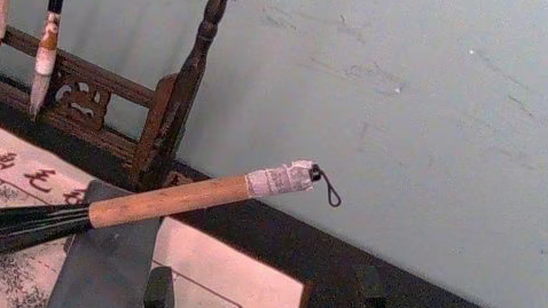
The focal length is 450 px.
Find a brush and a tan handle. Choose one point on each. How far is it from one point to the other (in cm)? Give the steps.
Brush: pixel (47, 45), depth ≈ 30.3 cm
Tan handle: pixel (292, 178), depth ≈ 21.7 cm
Gap across the image ≈ 17.6 cm
Depth gap = 30.3 - 21.7 = 8.6 cm
Total distance = √(gap across the image² + depth gap²) = √(17.6² + 8.6²) = 19.6 cm
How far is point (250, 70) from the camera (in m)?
0.412
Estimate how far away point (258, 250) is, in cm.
37.9
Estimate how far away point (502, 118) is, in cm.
36.8
